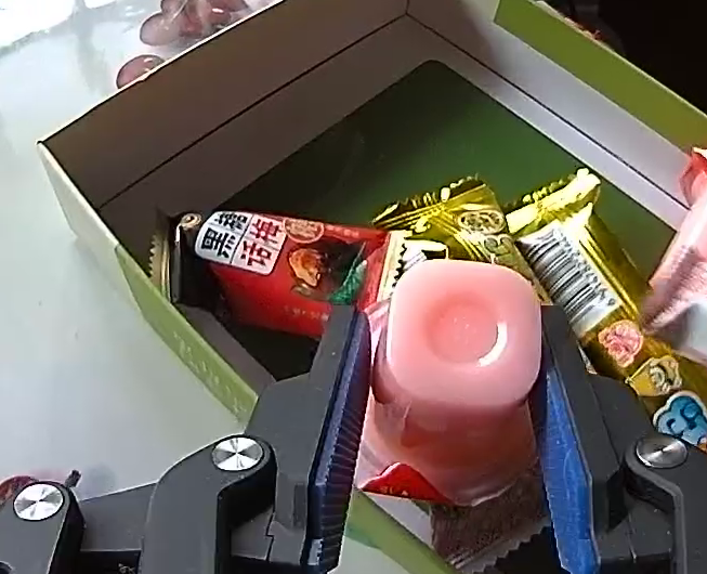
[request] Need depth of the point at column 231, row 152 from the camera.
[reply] about 7.7 inches
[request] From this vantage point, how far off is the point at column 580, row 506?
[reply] about 3.0 inches
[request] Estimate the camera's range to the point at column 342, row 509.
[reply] about 3.5 inches
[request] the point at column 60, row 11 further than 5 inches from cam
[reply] yep
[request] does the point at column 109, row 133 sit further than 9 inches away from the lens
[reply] nope
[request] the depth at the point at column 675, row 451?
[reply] about 3.1 inches
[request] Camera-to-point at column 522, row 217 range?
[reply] about 7.2 inches
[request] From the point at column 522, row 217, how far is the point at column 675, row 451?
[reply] about 4.4 inches
